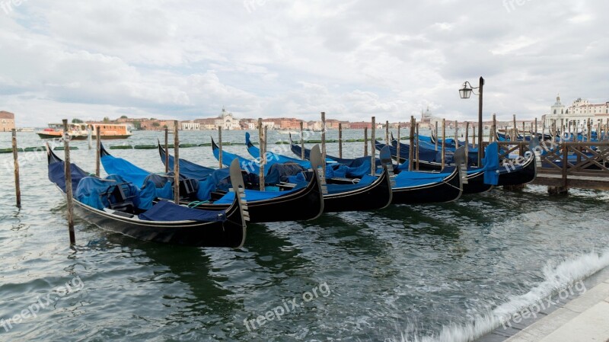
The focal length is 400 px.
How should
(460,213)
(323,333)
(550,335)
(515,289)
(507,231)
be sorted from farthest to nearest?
(460,213) → (507,231) → (515,289) → (323,333) → (550,335)

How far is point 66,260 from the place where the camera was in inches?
238

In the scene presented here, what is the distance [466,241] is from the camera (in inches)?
272

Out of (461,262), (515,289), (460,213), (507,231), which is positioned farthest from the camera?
(460,213)

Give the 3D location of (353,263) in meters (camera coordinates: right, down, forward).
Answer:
(0.72, 1.35, 5.91)

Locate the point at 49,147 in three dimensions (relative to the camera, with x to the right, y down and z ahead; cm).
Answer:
(-688, -64, 1085)

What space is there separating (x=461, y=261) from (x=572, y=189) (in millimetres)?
8230

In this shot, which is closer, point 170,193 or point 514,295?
point 514,295

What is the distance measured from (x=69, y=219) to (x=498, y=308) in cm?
638

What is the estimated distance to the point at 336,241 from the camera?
7062mm

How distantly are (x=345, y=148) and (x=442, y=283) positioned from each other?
116 feet

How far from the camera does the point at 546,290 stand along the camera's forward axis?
444 cm

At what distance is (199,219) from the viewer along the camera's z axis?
18.7ft

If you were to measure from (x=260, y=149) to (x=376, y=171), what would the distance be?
4394 mm

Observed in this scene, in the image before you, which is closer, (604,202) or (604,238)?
(604,238)

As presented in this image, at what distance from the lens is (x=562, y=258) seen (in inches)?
224

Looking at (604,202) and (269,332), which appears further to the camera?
(604,202)

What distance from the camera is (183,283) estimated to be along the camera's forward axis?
522cm

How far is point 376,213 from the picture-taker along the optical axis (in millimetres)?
9281

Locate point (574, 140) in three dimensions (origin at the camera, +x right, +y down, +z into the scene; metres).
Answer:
(13.00, -1.47, 19.41)

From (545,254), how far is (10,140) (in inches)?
2605

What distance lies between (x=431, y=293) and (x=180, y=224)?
140 inches

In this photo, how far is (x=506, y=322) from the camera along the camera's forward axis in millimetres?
3506
